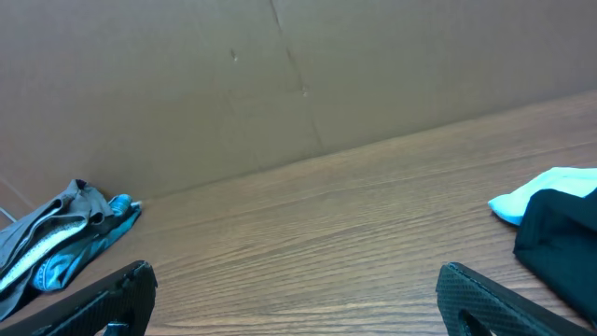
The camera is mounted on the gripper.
How far is the brown cardboard wall at (234, 85) from where the picture was taken?
A: 60.7 cm
B: 38.7 cm
Answer: A
Estimate the true distance between the brown cardboard wall at (234, 85) and the black shirt at (564, 237).
A: 54.6 cm
B: 84.3 cm
Answer: A
Hey, which is nearer the camera, the surface at (102, 291) or the surface at (519, 115)?
A: the surface at (519, 115)
B: the surface at (102, 291)
Answer: B
How far is the surface at (225, 282) from the surface at (189, 274)?
A: 7.1 cm
B: 10.8 cm
Answer: A
Which of the surface at (225, 282) and the black shirt at (564, 237) is at the front, depth-wise?
A: the surface at (225, 282)
B: the black shirt at (564, 237)
Answer: B
Estimate the distance from the camera to the surface at (401, 34).
A: 253.9 cm
B: 53.4 cm
C: 24.5 cm
D: 116.4 cm
Answer: B
